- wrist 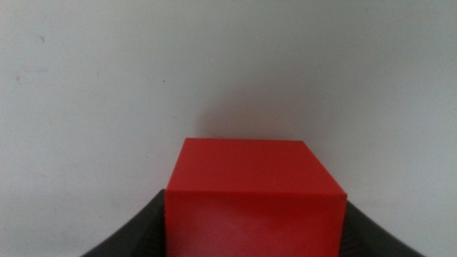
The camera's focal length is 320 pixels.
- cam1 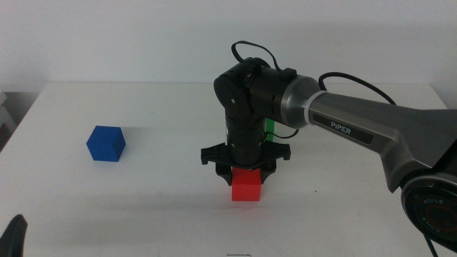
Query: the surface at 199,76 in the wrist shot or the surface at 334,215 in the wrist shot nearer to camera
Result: the surface at 334,215 in the wrist shot
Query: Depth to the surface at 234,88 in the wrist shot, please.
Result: around 14.0 cm
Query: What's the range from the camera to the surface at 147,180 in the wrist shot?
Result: around 15.1 cm
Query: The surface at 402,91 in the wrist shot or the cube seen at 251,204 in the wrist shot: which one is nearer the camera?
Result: the cube seen at 251,204 in the wrist shot
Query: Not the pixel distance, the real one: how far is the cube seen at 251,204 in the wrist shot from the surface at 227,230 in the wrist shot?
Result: around 1.2 cm
